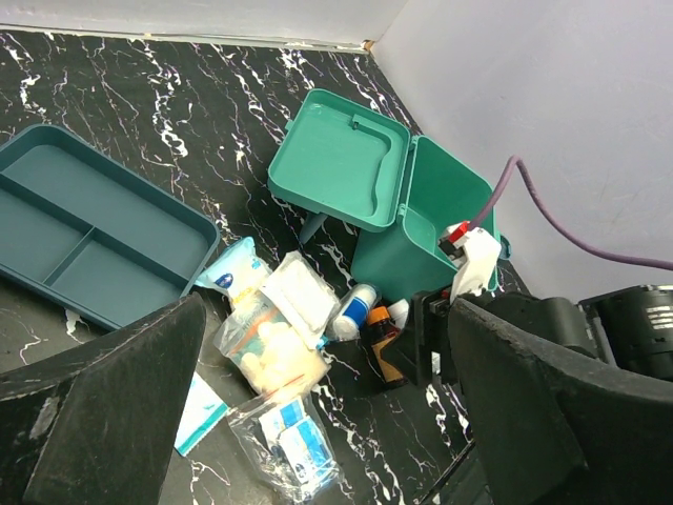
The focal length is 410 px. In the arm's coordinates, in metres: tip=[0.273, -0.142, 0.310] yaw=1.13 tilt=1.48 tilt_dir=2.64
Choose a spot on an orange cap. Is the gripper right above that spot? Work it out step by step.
Orange cap: pixel (376, 315)
Going straight down, the gripper lands at: (148, 435)
Gap right in the picture ~ 0.231 m
Gap up in the picture ~ 0.161 m
Picture right, in the arm's axes = (cos(yaw), sin(yaw)) = (cos(1.13), sin(1.13)) = (0.427, 0.904)
Picture up, in the arm's axes = (-sin(yaw), cos(yaw)) = (-0.904, 0.427)
Move = gap right * picture right + gap up * picture up = 0.231 * (0.427, 0.904) + 0.161 * (-0.904, 0.427) = (-0.047, 0.278) m
Target = tip + move = (0.273, -0.142) + (-0.047, 0.278) = (0.226, 0.136) m
Distance to move = sqrt((-0.047)**2 + 0.278**2) = 0.282 m
Lined up (within 0.02 m)? 0.282 >= 0.02, so no
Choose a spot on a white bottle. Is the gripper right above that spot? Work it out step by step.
White bottle: pixel (361, 299)
Going straight down, the gripper lands at: (148, 435)
Gap right in the picture ~ 0.203 m
Gap up in the picture ~ 0.173 m
Picture right, in the arm's axes = (cos(yaw), sin(yaw)) = (cos(1.13), sin(1.13)) = (0.427, 0.904)
Picture up, in the arm's axes = (-sin(yaw), cos(yaw)) = (-0.904, 0.427)
Move = gap right * picture right + gap up * picture up = 0.203 * (0.427, 0.904) + 0.173 * (-0.904, 0.427) = (-0.070, 0.257) m
Target = tip + move = (0.273, -0.142) + (-0.070, 0.257) = (0.203, 0.115) m
Distance to move = sqrt((-0.070)**2 + 0.257**2) = 0.266 m
Lined up (within 0.02 m)? 0.266 >= 0.02, so no
